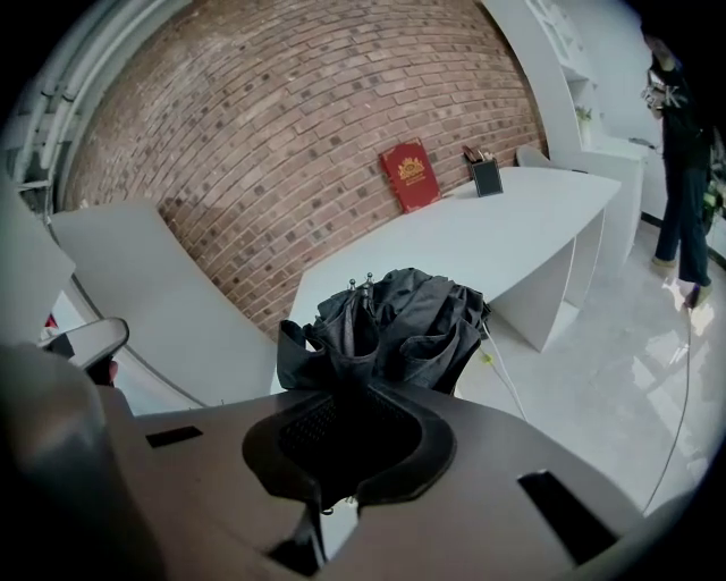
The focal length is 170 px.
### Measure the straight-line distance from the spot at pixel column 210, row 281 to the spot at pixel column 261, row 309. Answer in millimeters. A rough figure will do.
295 millimeters or so.

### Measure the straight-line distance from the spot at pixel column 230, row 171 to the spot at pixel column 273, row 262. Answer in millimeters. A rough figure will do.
438 millimeters or so.

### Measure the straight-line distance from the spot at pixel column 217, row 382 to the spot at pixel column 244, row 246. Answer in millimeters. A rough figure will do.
571 millimeters or so.

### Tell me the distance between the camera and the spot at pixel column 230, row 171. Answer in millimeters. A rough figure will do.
Approximately 498 millimeters.

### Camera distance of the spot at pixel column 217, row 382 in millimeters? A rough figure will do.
Estimated at 448 millimeters.

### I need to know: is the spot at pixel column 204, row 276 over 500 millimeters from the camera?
yes

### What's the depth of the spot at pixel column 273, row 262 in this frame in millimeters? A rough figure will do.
739 millimeters.

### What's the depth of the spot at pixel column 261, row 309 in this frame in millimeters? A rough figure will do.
The spot at pixel column 261, row 309 sits about 849 millimeters away.

